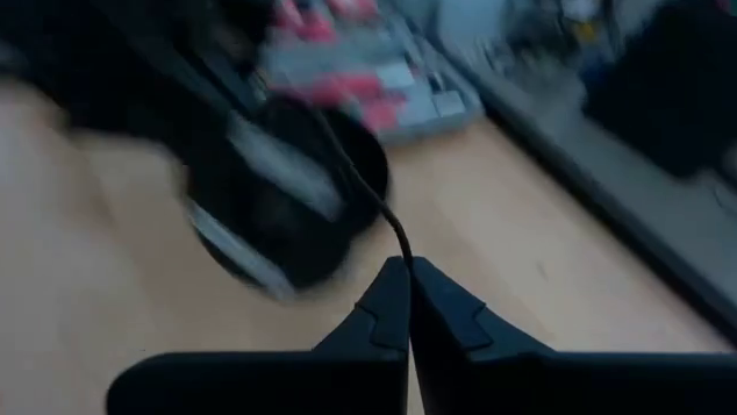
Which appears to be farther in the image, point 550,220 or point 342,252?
point 550,220

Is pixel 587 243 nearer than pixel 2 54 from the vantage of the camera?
No

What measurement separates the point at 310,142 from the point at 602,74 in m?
2.02

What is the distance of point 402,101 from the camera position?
0.36 metres

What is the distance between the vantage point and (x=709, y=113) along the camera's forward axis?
1491 mm

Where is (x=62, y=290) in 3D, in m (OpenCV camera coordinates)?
(-0.181, 0.049, 0.222)

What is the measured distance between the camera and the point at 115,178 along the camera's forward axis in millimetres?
273

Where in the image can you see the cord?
[402, 241]

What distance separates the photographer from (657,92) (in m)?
1.56

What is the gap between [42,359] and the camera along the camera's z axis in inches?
7.85

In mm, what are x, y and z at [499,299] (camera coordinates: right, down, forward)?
(95, 67, 273)

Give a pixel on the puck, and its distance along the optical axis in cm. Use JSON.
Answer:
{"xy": [286, 202], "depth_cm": 13.3}

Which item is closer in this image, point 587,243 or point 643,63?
point 587,243

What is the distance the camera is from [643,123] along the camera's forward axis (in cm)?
166.2

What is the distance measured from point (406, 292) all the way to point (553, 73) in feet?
7.59

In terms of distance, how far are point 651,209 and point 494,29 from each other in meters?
1.30

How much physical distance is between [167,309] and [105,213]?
0.09 meters

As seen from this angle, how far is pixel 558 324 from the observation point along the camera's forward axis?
269 mm

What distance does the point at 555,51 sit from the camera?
2165mm
